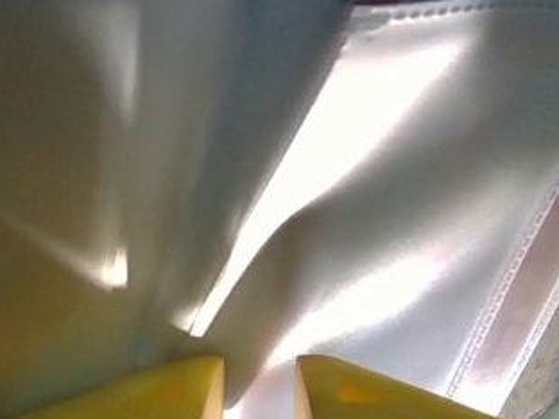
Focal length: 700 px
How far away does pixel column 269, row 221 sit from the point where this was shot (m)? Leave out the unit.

0.081

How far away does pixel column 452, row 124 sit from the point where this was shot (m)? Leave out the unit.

0.090

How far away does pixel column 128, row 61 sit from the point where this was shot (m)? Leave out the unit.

0.059

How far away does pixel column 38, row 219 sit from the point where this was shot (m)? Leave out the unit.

0.063

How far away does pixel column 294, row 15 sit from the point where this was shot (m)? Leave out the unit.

0.066

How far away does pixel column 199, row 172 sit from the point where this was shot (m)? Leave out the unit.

0.073

